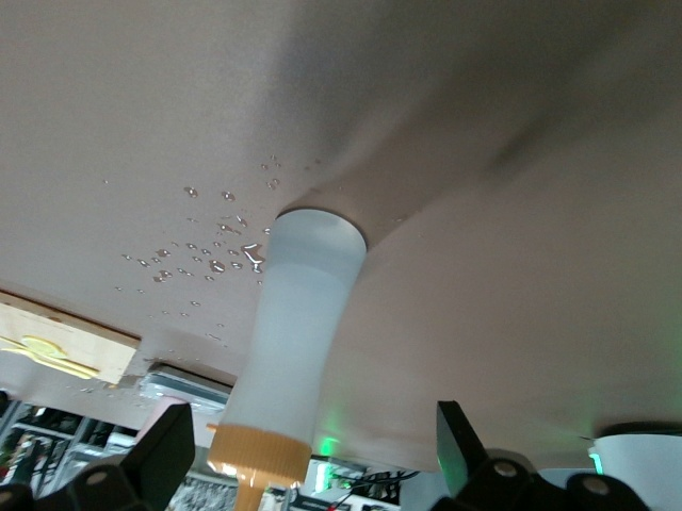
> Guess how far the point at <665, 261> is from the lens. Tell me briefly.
The point at <665, 261> appears at a camera distance of 0.253 m.
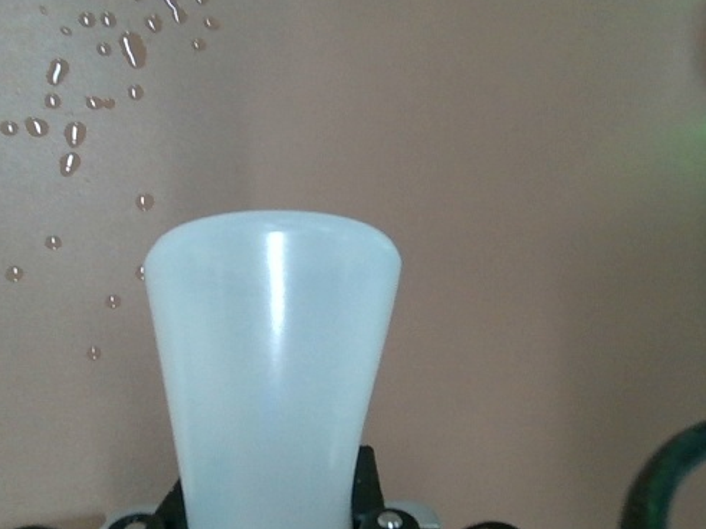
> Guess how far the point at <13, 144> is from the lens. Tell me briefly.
The point at <13, 144> appears at a camera distance of 0.328 m.
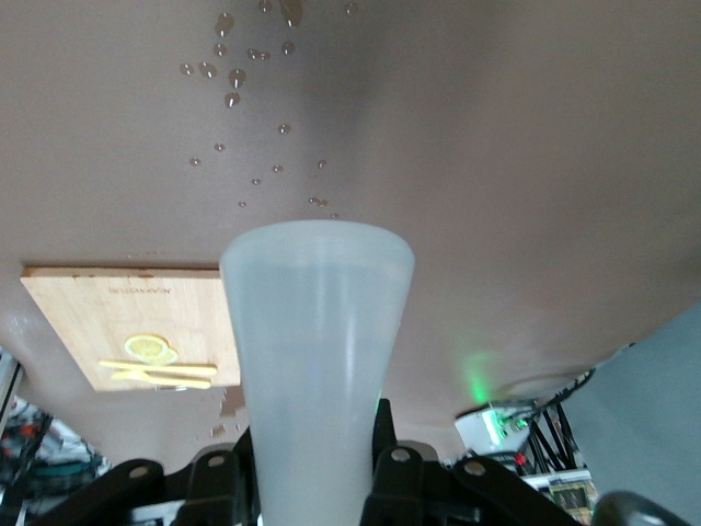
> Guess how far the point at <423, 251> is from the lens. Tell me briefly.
The point at <423, 251> appears at a camera distance of 0.553 m.
